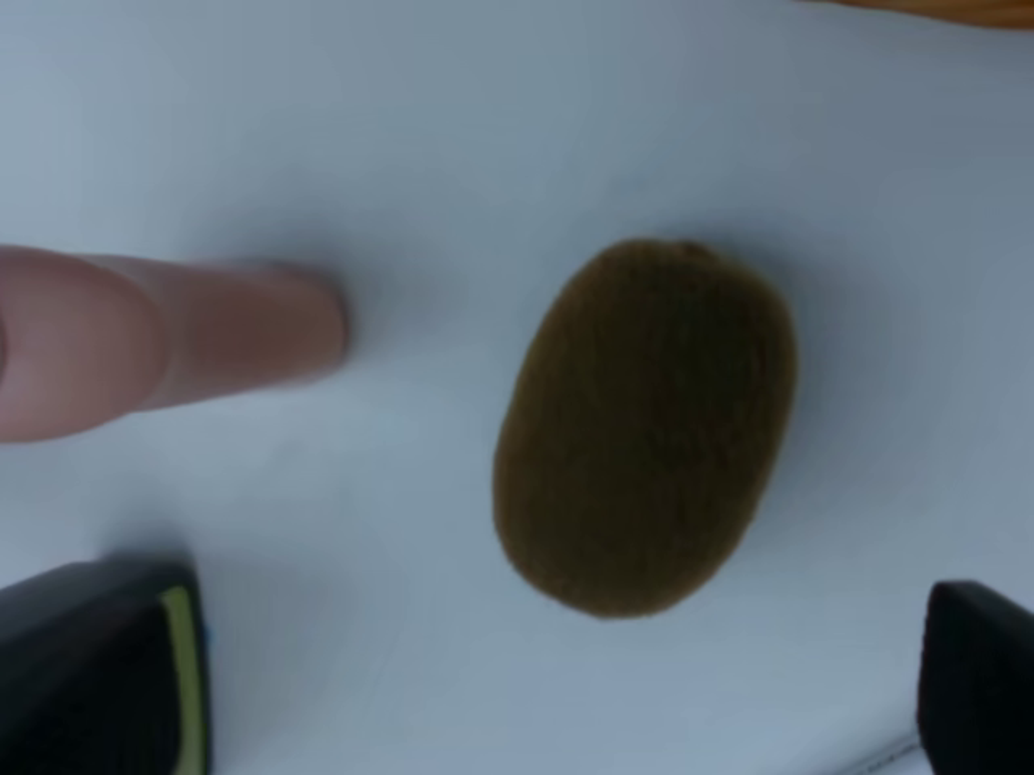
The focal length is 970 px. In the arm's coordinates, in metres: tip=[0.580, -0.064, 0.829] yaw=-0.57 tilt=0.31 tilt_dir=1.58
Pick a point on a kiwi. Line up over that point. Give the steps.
Kiwi: at (647, 428)
Spot straight below the gripper: (602, 510)
Gap right in the picture ≈ 0.008 m
Gap up in the picture ≈ 0.016 m
Picture right, in the arm's axes = (cos(yaw), sin(yaw)) = (cos(-0.57), sin(-0.57)) = (0.842, -0.540)
Picture up, in the arm's axes = (-sin(yaw), cos(yaw)) = (0.540, 0.842)
Move = gap right × picture right + gap up × picture up = 0.008 × (0.842, -0.540) + 0.016 × (0.540, 0.842) = (0.015, 0.009) m
New position = tip + move = (0.580, -0.064) + (0.015, 0.009) = (0.595, -0.055) m
Length of the move = √(0.015² + 0.009²) = 0.017 m
Lined up already (within 0.02 m)? 0.017 < 0.02, so yes
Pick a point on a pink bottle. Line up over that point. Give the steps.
Pink bottle: at (146, 339)
Spot straight below the gripper: (602, 510)
Gap right in the picture ≈ -0.067 m
Gap up in the picture ≈ 0.036 m
Picture right, in the arm's axes = (cos(yaw), sin(yaw)) = (cos(-0.57), sin(-0.57)) = (0.842, -0.540)
Picture up, in the arm's axes = (-sin(yaw), cos(yaw)) = (0.540, 0.842)
Move = gap right × picture right + gap up × picture up = -0.067 × (0.842, -0.540) + 0.036 × (0.540, 0.842) = (-0.037, 0.066) m
New position = tip + move = (0.580, -0.064) + (-0.037, 0.066) = (0.543, 0.002) m
Length of the move = √((-0.037)² + 0.066²) = 0.076 m
Lined up already (within 0.02 m)? 0.076 ≥ 0.02, so no
